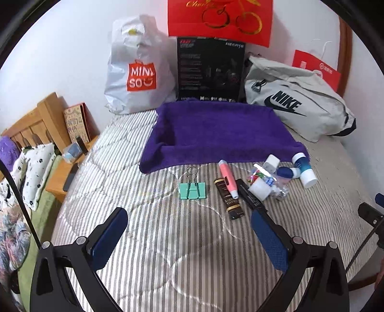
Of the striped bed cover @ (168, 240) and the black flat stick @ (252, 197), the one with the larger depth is the black flat stick.
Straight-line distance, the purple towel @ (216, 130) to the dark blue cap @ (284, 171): 0.20 m.
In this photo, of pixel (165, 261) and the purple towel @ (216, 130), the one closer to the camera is pixel (165, 261).
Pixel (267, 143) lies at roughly 0.33 m from the camera.
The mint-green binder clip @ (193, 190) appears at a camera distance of 0.24 m.
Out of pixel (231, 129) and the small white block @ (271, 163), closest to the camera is the small white block @ (271, 163).
